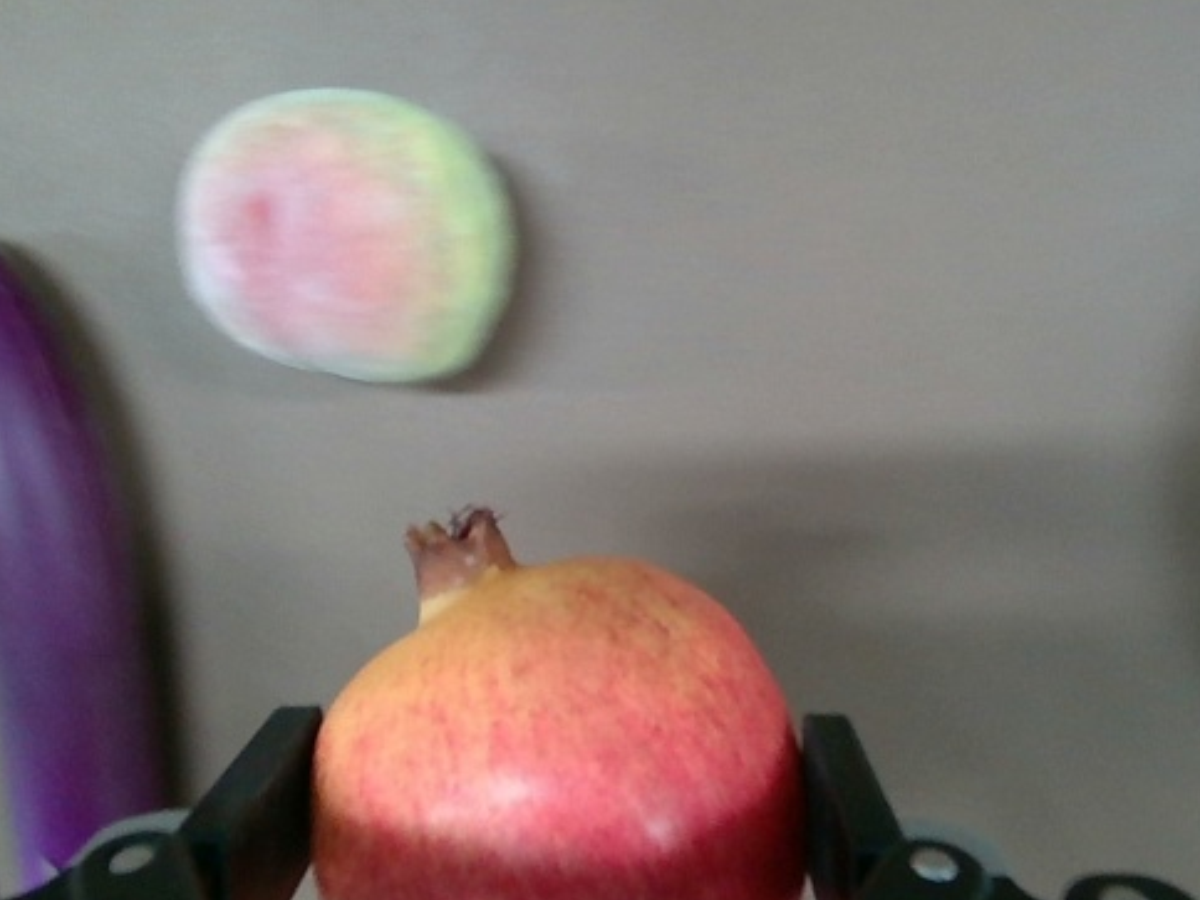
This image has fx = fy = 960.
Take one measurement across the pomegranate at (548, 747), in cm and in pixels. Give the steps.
Real size: about 6.8 cm
Edge pixels: (318, 747), (797, 747)
Size in pixels = 797 - 318 = 479 px
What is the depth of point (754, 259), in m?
0.28
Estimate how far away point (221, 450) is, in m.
0.28
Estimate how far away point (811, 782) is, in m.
0.14
